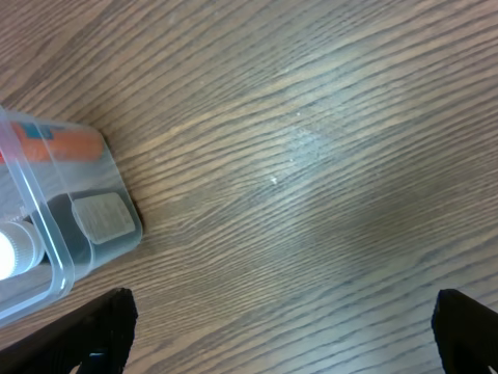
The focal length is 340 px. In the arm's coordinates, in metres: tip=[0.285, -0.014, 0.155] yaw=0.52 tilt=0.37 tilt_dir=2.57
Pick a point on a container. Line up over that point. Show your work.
Container: at (4, 191)
Spot straight below the gripper: (318, 209)
Gap right in the image ≈ -0.294 m
Gap up in the image ≈ 0.005 m
Image right, in the arm's axes = (cos(yaw), sin(yaw)) = (cos(0.52), sin(0.52)) = (0.868, 0.497)
Image up, in the arm's axes = (-sin(yaw), cos(yaw)) = (-0.497, 0.868)
Move = gap right * image right + gap up * image up = -0.294 * (0.868, 0.497) + 0.005 * (-0.497, 0.868) = (-0.258, -0.142) m
New position = tip + move = (0.285, -0.014) + (-0.258, -0.142) = (0.027, -0.156) m
Length of the move = sqrt((-0.258)^2 + (-0.142)^2) = 0.294 m
Already lined up (within 0.02 m)? 0.294 >= 0.02, so no
